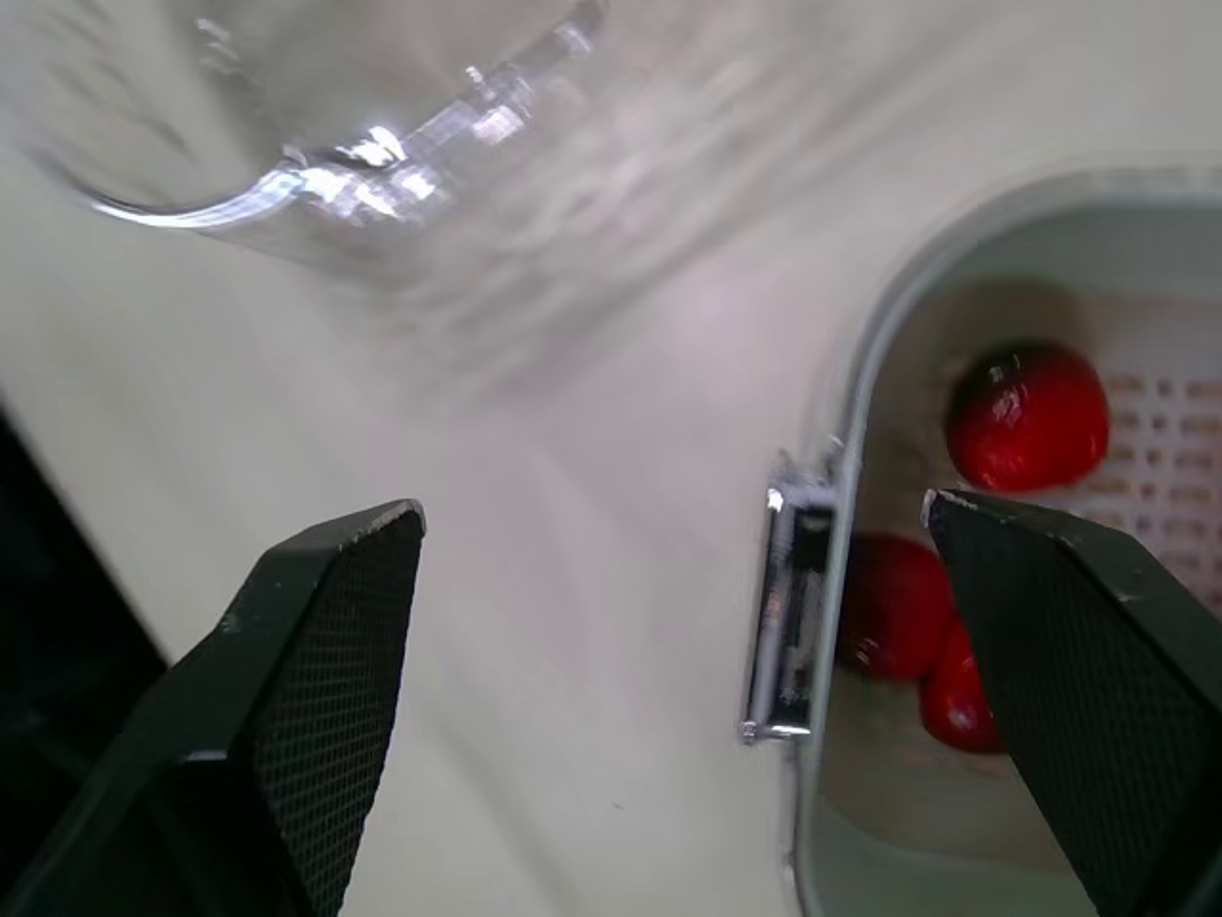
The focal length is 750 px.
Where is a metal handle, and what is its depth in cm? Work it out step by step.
Pixel: (799, 497)
Opposite edges: (773, 737), (803, 473)
Size in pixels = √((803 − 773)² + (737 − 473)²) = 266 px
True size ≈ 4.6 cm
Distance = focal length × true size ÷ size in pixels = 750 × 4.6 ÷ 266 = 13.0 cm
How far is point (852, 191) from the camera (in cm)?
18.8
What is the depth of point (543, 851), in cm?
21.3
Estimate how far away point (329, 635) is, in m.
0.069
